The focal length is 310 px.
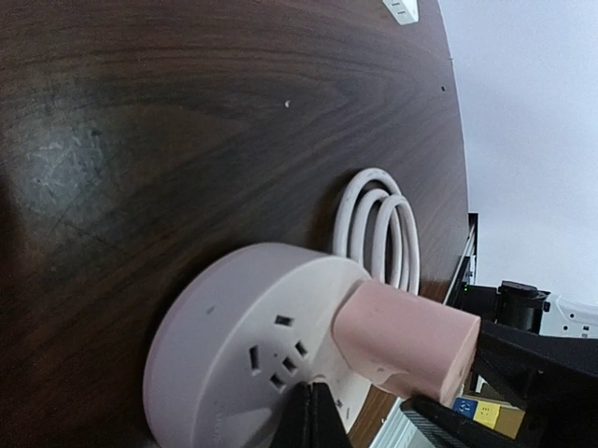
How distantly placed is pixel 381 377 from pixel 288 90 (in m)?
0.12

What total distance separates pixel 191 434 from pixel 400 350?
0.204 feet

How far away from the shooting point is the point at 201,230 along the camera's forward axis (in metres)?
0.10

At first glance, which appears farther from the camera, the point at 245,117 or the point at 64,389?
the point at 245,117

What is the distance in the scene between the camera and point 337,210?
16.4cm

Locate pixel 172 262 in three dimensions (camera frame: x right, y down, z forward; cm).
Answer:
(-4.2, 0.9, 9.1)

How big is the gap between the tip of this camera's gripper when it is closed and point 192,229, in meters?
0.07

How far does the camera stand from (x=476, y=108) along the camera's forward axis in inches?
18.41

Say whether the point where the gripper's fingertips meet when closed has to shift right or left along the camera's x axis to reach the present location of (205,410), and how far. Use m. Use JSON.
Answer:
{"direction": "left", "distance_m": 0.026}

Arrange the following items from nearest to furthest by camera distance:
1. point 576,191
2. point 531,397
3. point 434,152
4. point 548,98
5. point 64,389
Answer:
1. point 64,389
2. point 531,397
3. point 434,152
4. point 548,98
5. point 576,191

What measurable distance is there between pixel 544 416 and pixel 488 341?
6.3 cm

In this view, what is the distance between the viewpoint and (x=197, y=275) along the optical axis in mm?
90

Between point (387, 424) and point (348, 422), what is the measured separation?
188 mm

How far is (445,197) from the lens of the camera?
364 mm

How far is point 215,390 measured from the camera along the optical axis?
2.62 inches

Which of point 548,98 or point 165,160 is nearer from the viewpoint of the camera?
point 165,160

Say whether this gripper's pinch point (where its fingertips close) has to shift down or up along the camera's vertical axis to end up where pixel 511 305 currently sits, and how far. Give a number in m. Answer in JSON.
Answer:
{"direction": "down", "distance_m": 0.048}

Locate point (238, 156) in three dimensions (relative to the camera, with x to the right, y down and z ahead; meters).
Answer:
(-0.025, -0.028, 0.110)

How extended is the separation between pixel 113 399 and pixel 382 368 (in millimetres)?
85

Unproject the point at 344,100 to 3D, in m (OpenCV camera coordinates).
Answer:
(0.021, -0.075, 0.165)

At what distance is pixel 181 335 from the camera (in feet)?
0.24

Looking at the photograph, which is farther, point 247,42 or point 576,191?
point 576,191

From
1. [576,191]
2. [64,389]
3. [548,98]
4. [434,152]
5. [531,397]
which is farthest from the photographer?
[576,191]

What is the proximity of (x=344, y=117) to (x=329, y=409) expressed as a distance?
0.14 meters

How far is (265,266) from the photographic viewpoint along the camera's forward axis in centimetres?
8.7

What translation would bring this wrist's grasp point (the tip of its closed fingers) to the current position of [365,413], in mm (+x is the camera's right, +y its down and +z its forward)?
(45, 88, 123)

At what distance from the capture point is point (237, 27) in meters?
0.10
